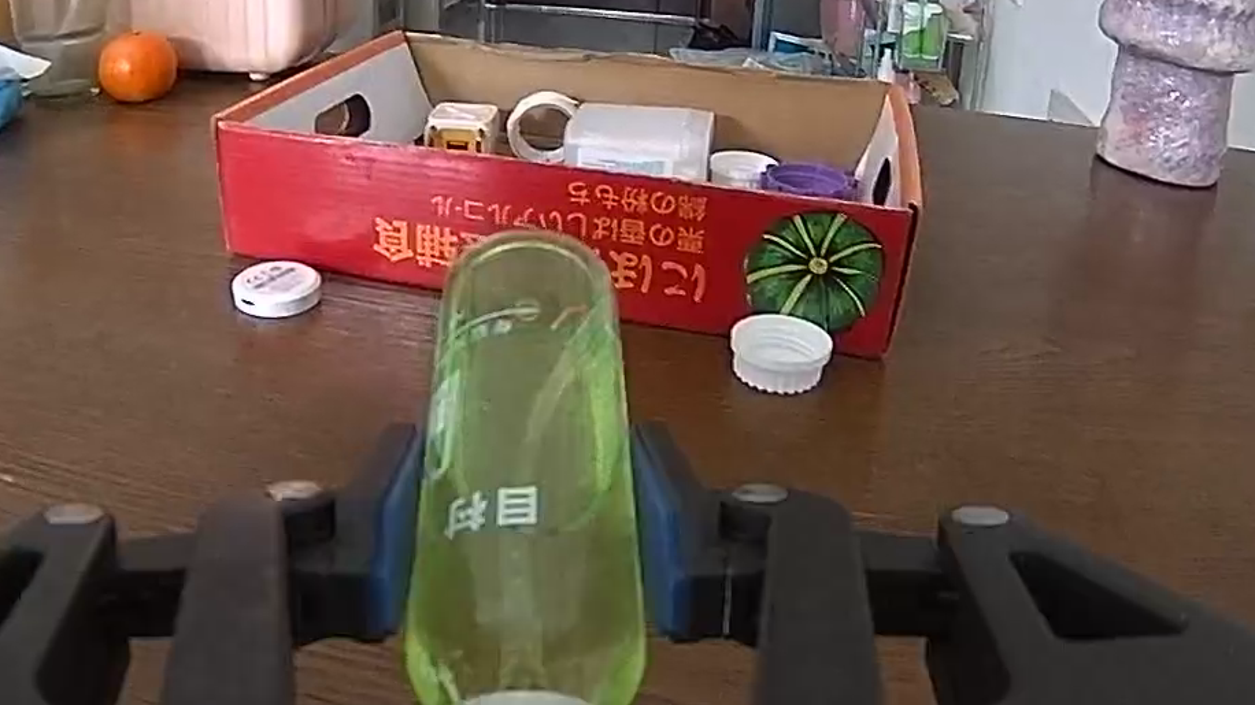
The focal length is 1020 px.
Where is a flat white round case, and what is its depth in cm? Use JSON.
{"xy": [274, 285], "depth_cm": 45.0}
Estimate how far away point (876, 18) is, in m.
2.214
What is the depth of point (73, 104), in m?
0.748
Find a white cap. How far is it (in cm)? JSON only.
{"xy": [781, 353], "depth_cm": 38.9}
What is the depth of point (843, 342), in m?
0.415
